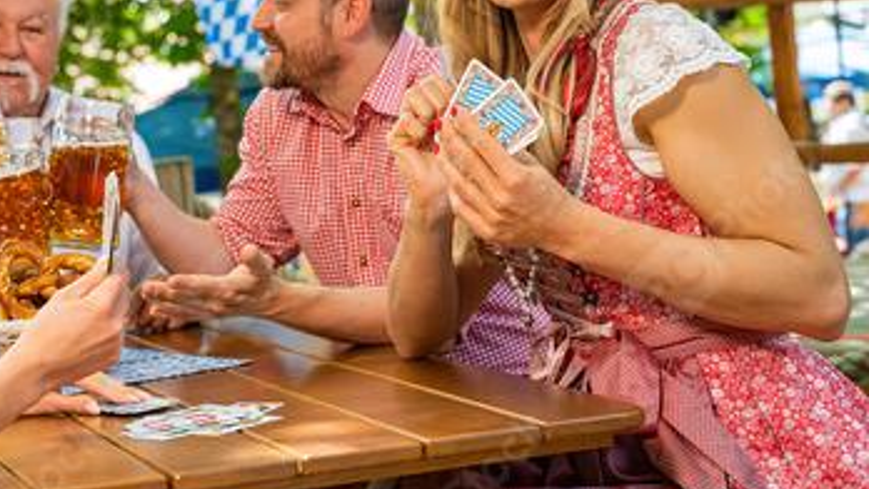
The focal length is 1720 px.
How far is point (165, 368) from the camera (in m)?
2.586
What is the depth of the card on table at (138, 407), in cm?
220.9
